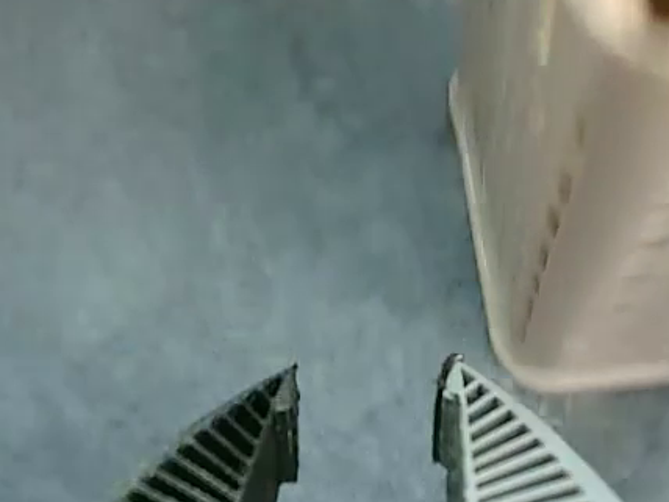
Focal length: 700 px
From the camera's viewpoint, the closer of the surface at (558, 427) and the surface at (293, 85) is the surface at (558, 427).
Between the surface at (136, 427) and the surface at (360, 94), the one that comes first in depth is the surface at (136, 427).
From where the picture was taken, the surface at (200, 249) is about 277 millimeters away.
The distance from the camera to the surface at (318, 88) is 312 millimeters.
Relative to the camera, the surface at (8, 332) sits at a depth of 266 millimeters.
